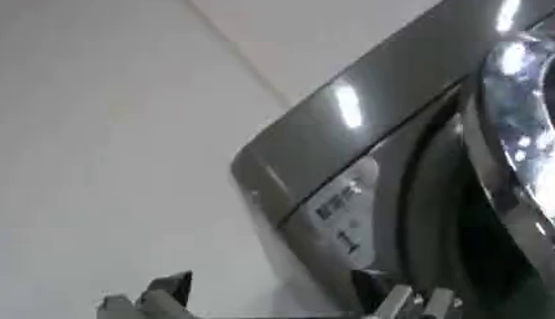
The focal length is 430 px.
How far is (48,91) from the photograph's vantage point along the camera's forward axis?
171.0 centimetres

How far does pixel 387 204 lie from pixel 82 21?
5.767 feet

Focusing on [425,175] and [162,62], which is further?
[162,62]

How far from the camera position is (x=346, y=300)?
1.916 feet

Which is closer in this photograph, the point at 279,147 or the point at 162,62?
the point at 279,147

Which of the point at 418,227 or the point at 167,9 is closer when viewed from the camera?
the point at 418,227

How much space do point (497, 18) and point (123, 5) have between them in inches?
63.90

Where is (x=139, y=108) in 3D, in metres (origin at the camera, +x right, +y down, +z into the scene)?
(-0.531, -0.195, 1.628)

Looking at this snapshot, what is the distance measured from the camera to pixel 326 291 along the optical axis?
60.8 centimetres

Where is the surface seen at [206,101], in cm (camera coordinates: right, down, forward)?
(-26.7, -21.5, 161.1)

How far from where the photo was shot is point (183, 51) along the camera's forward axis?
5.702ft

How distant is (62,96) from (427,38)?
1471 millimetres

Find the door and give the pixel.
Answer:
(528, 158)

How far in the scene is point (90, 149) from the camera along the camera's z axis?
1.561 meters

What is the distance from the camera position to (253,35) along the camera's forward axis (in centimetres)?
174.2

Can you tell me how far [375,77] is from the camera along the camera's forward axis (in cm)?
70.4

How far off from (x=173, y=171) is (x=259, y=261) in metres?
0.448

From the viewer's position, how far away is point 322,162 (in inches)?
25.71
